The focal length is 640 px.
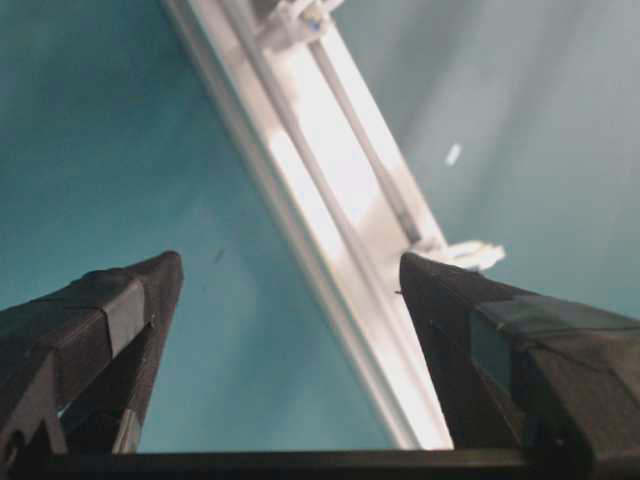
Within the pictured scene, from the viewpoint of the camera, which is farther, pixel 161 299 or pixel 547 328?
pixel 161 299

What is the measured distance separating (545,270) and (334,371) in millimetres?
141

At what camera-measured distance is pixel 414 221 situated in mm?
289

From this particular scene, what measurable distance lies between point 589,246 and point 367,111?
17.1cm

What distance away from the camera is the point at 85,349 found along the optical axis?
0.328ft

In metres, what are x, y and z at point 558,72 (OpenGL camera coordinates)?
(0.152, 0.099, -0.385)

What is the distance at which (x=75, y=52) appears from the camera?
0.267 metres

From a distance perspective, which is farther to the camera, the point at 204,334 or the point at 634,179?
the point at 634,179

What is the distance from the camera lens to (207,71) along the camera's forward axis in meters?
0.280

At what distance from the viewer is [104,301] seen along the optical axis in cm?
11.1

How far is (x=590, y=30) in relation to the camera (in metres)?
0.402

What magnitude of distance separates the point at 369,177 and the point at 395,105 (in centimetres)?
6.4

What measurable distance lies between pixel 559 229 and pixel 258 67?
20.0 centimetres

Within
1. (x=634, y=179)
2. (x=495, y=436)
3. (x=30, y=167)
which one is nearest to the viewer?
(x=495, y=436)

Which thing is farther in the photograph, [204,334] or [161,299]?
[204,334]

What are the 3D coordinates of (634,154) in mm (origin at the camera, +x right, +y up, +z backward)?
(206, 51, -399)

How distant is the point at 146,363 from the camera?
138mm

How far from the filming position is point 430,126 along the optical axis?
13.26 inches

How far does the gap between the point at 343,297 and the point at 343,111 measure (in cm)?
8.3

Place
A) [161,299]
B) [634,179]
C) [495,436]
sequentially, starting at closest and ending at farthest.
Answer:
[495,436]
[161,299]
[634,179]

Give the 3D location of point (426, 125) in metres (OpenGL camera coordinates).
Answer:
(0.062, 0.058, -0.336)

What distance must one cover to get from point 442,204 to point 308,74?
10.3cm

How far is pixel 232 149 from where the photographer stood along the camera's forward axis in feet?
0.948
